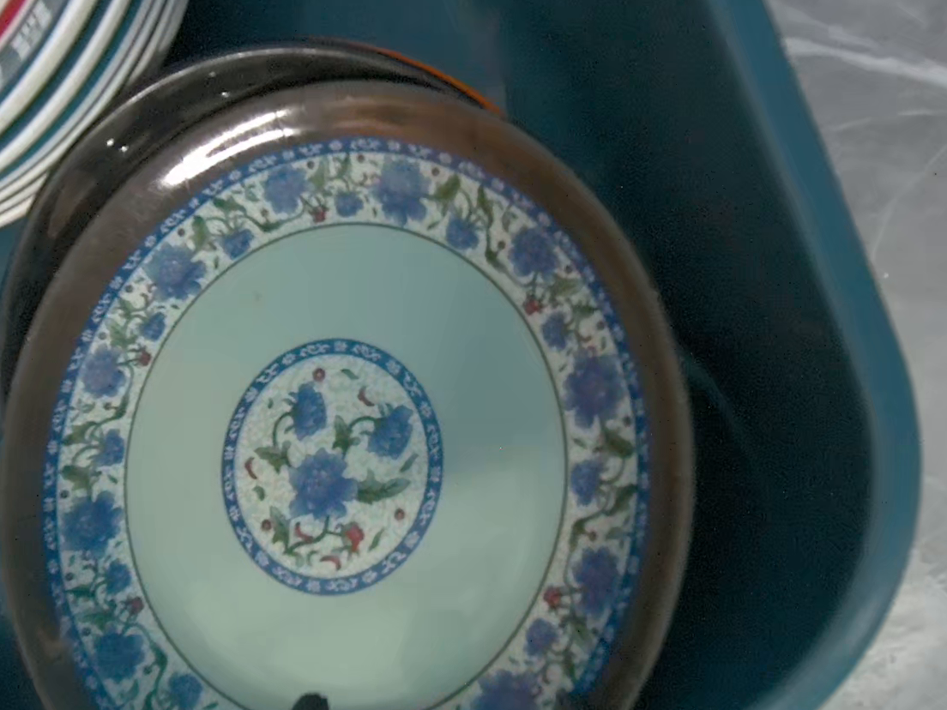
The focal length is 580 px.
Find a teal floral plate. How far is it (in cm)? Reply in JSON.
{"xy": [346, 459], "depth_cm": 12.4}
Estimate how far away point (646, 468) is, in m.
0.112
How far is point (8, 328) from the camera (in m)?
0.140
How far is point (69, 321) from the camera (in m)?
0.122
